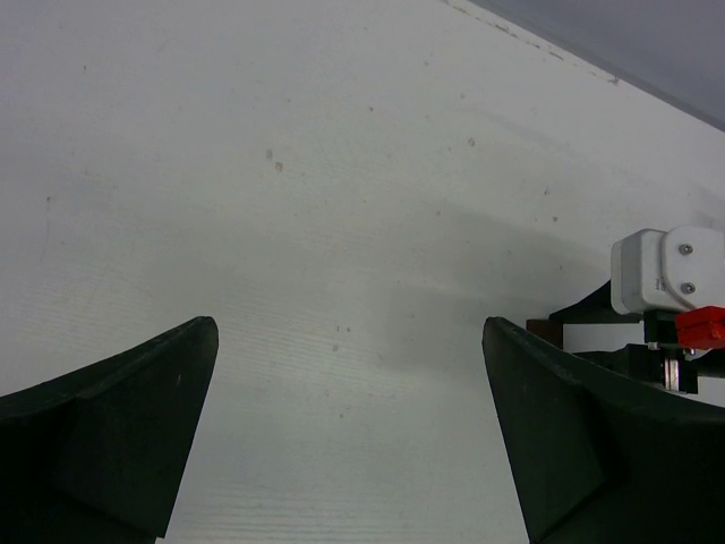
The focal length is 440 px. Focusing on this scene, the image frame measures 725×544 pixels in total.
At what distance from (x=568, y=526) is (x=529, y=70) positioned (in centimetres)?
46.4

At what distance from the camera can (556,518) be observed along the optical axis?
0.094 metres

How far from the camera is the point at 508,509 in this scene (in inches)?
12.96

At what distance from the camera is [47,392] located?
0.276 feet

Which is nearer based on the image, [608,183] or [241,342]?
[241,342]

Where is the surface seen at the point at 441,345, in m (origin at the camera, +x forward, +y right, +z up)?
(0.340, 0.055, -0.053)

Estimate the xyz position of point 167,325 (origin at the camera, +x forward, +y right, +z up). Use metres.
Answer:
(0.270, -0.125, -0.031)

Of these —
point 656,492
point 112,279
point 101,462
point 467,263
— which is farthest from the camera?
point 467,263

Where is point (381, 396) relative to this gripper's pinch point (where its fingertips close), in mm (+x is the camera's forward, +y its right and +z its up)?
(164, 16, -61)

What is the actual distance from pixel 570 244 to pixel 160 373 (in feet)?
1.298

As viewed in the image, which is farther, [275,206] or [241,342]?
[275,206]

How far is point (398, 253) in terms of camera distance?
1.129 ft

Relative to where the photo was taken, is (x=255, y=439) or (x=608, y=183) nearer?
(x=255, y=439)

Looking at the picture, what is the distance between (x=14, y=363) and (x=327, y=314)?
18.1cm

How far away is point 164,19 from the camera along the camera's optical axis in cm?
31.4

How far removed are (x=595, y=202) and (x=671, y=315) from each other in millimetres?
242

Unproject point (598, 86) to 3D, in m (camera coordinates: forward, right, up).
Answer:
(0.488, 0.256, 0.211)

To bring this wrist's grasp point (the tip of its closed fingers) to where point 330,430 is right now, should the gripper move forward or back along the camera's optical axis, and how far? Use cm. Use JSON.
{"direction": "forward", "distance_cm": 14.5}

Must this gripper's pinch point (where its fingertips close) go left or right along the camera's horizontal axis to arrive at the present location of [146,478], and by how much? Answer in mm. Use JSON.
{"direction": "left", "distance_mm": 45}

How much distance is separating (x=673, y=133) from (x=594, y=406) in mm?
584

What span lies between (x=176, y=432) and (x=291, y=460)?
177 millimetres

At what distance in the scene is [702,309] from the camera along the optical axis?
21.6cm

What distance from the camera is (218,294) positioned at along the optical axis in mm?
286

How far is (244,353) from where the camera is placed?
28.3 centimetres

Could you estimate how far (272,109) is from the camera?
0.331 metres

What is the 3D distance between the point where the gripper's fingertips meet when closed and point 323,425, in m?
0.164

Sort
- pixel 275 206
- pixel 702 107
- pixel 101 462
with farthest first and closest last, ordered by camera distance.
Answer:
1. pixel 702 107
2. pixel 275 206
3. pixel 101 462
